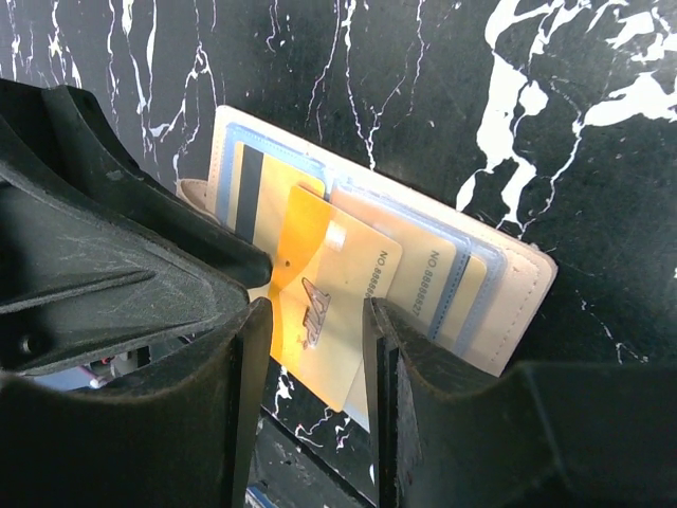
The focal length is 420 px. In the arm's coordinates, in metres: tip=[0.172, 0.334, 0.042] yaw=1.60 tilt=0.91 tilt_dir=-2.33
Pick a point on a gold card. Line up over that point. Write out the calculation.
Gold card: pixel (334, 264)
Spot straight below the gripper: (349, 290)
Offset right in the image ≈ -0.007 m
Offset up in the image ≈ 0.009 m
Image right, in the arm's axes = (cos(yaw), sin(yaw)) = (cos(1.60), sin(1.60)) = (-0.029, 1.000)
Image up, in the arm's axes = (-sin(yaw), cos(yaw)) = (-1.000, -0.029)
Move = offset right × image right + offset up × image up = -0.007 × (-0.029, 1.000) + 0.009 × (-1.000, -0.029) = (-0.009, -0.007) m
Goal = tip + move = (0.172, 0.334) + (-0.009, -0.007) = (0.163, 0.327) m
Length of the move = √((-0.009)² + (-0.007)²) = 0.011 m
Already lined up (within 0.02 m)? 0.011 < 0.02, so yes
